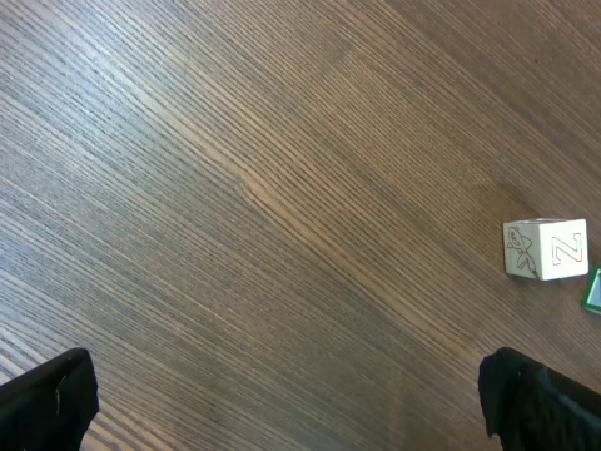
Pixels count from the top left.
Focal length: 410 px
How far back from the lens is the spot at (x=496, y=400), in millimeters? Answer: 93 millimeters
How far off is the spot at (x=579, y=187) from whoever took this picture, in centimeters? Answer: 25.4 centimeters
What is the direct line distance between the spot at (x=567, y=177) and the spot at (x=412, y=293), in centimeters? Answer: 12.5 centimeters
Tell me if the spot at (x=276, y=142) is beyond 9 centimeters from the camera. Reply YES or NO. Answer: YES
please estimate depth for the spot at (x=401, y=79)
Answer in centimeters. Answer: 22.8 centimeters
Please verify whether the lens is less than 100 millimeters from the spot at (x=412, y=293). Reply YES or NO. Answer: NO
